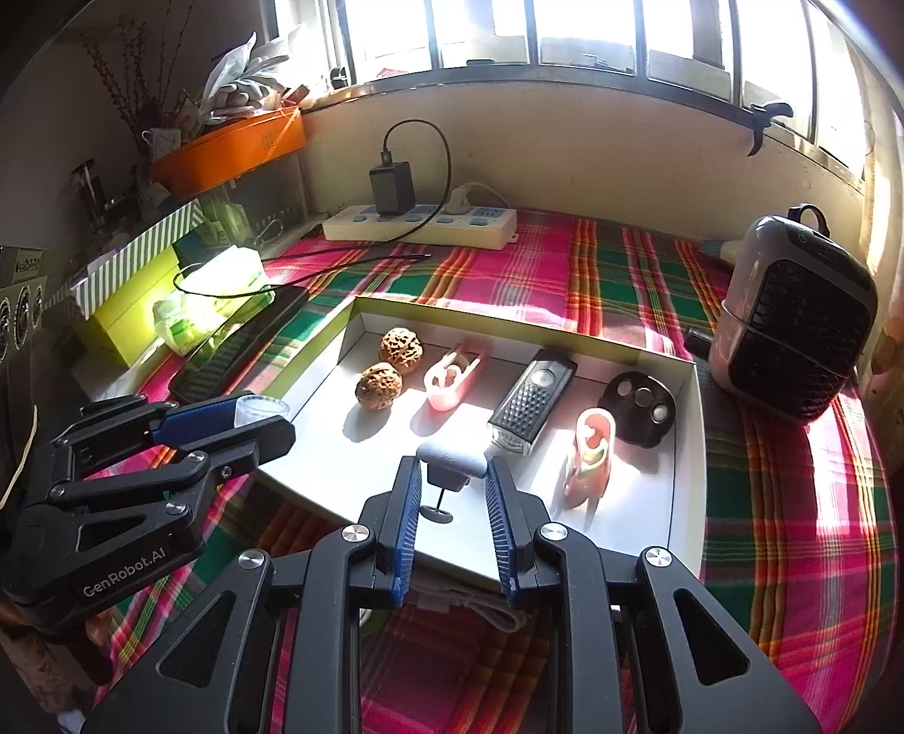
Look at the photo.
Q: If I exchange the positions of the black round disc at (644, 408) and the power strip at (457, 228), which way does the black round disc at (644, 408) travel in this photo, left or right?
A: left
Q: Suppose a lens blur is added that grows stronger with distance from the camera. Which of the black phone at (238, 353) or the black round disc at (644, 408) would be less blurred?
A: the black round disc
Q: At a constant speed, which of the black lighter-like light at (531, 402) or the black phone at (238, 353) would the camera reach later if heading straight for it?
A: the black phone
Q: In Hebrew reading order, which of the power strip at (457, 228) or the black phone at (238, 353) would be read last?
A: the black phone
